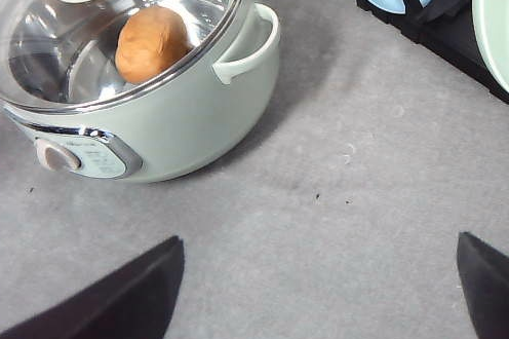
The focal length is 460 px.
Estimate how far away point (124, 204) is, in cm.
45.4
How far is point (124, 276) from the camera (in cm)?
9.9
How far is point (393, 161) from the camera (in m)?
0.431
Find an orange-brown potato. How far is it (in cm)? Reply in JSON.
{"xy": [153, 41], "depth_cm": 43.0}
